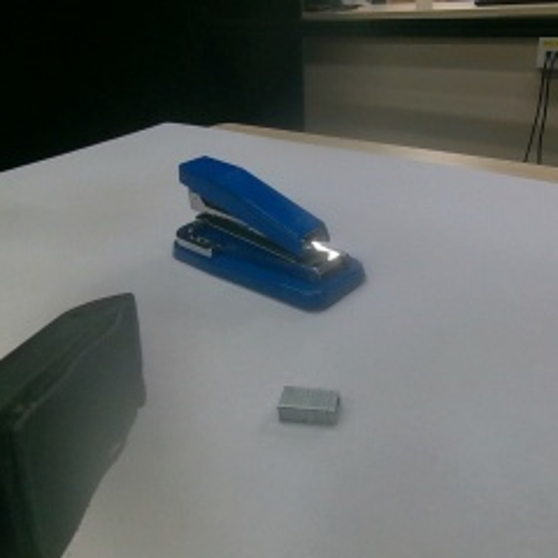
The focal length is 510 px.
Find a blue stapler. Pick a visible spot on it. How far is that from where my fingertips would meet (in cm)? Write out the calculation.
Where the fingertips would meet: pixel (369, 307), depth ≈ 11.2 cm
Blue stapler: pixel (252, 238), depth ≈ 30.7 cm
Forward = object depth - fingertip depth = 30.7 - 11.2 = 19.5 cm
Right of the fingertips ≈ -5.5 cm
Down from the fingertips ≈ -3.1 cm
Distance = √(forward² + right² + down²) = √(19.5² + (-5.5)² + (-3.1)²) = 20.5 cm
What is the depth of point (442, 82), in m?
1.496
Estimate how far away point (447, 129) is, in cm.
155.0
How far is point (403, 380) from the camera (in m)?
0.223
